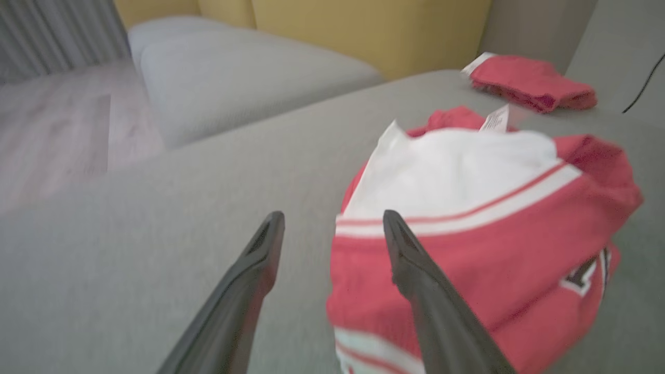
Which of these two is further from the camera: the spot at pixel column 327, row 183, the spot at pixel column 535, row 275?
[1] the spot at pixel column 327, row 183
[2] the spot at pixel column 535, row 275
[1] the spot at pixel column 327, row 183
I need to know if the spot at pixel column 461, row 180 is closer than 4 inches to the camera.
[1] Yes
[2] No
[2] No
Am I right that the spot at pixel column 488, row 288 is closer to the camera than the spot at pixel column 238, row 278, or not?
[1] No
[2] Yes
[1] No
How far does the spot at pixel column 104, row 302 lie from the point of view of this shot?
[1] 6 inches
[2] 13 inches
[1] 6 inches
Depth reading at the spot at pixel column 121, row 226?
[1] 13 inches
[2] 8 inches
[2] 8 inches
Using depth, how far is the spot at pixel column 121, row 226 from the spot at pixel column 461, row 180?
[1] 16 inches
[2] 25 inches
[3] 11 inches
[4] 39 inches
[3] 11 inches
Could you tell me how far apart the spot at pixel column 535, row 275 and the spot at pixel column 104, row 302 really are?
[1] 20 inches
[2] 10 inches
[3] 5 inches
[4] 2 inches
[2] 10 inches
